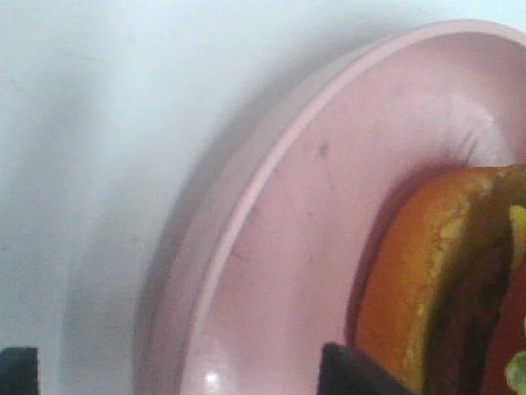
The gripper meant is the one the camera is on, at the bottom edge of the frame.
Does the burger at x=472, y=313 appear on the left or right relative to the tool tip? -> Right, judging by the image.
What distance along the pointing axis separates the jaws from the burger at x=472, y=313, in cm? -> Approx. 5.1 centimeters.
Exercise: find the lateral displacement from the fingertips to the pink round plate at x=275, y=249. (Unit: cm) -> 3.0 centimeters right or so.
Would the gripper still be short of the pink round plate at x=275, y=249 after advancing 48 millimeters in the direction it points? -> yep
